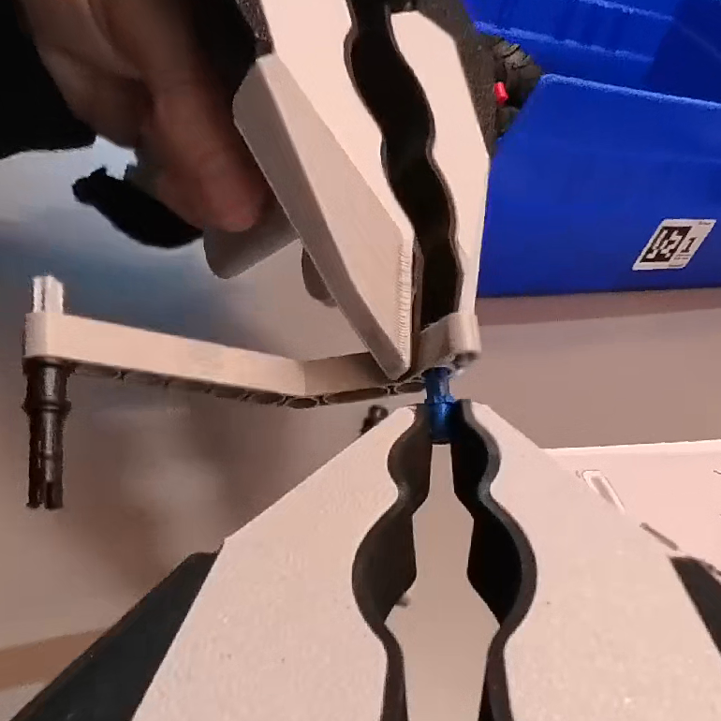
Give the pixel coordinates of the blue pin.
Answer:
(437, 419)

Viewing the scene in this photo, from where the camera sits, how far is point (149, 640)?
0.081 m

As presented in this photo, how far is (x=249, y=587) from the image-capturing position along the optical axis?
88mm

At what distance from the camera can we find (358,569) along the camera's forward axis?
0.089 m

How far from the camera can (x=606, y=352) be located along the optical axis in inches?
13.58

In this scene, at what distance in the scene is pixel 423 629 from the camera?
0.676 ft

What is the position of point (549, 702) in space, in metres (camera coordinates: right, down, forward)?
(0.019, 0.034, 0.069)

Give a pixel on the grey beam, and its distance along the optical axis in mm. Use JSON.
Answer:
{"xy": [226, 360], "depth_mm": 149}

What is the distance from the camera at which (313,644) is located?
0.257 feet

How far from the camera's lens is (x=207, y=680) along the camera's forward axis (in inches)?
2.95

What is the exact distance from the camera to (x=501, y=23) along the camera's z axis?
0.492m
